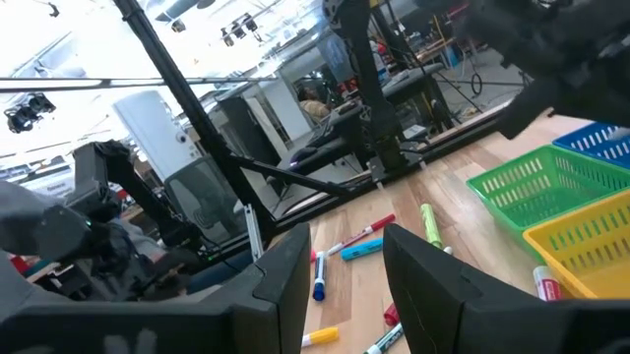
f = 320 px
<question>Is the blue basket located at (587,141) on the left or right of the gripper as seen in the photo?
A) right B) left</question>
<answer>A)</answer>
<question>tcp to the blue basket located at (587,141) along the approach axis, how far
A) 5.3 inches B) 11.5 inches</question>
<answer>B)</answer>
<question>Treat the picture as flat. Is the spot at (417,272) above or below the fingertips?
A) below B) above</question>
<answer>A)</answer>
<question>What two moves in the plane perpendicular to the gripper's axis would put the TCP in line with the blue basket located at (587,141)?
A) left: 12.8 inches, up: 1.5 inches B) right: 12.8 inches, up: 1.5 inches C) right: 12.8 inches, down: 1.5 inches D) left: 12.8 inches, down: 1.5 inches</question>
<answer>C)</answer>
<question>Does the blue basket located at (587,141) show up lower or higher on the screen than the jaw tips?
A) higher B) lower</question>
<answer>A)</answer>
